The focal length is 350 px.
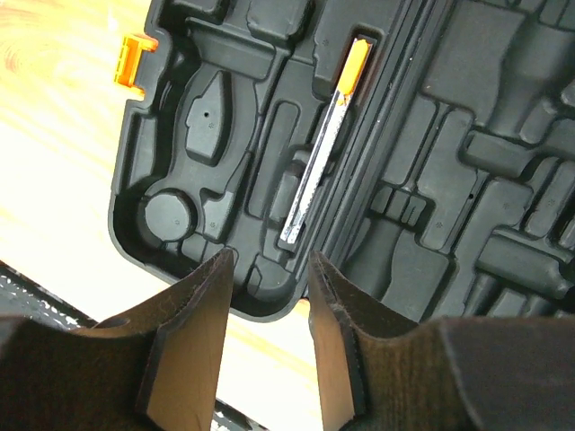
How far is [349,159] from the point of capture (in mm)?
195

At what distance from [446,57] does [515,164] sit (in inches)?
2.86

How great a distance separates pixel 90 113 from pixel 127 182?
0.251 ft

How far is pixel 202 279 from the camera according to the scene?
0.352ft

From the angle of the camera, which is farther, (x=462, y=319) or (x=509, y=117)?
(x=509, y=117)

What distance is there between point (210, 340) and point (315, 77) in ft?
0.506

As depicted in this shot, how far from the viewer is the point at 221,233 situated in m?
0.235

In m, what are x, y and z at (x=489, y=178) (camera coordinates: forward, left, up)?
(0.192, -0.113, 0.019)

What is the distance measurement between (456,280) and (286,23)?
177mm

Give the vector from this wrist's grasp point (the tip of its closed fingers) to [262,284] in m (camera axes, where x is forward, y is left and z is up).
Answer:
(0.098, 0.009, -0.031)

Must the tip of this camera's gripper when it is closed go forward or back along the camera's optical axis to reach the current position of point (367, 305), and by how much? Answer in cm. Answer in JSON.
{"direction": "back", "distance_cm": 6.2}

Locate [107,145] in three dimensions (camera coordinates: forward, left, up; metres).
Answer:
(0.265, 0.135, 0.051)

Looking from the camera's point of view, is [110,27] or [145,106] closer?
[145,106]

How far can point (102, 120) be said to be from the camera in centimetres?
26.2

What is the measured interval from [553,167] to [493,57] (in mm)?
67

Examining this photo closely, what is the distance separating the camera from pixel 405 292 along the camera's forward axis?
21.9 cm

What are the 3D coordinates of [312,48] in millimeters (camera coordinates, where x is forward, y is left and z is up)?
(210, -16, 100)

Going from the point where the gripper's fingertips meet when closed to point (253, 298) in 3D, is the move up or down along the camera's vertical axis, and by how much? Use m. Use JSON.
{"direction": "down", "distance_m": 0.039}

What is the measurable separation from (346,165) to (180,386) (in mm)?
148

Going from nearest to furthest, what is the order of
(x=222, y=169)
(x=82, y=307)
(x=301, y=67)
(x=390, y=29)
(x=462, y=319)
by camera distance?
(x=462, y=319)
(x=390, y=29)
(x=301, y=67)
(x=222, y=169)
(x=82, y=307)

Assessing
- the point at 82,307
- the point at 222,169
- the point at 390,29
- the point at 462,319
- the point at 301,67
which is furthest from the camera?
the point at 82,307

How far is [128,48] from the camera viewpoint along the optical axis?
237 mm

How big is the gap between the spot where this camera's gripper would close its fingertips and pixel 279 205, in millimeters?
71

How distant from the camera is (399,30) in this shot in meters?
0.180

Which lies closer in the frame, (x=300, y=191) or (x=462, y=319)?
(x=462, y=319)

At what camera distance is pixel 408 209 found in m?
0.218

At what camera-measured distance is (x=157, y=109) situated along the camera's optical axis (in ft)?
0.721
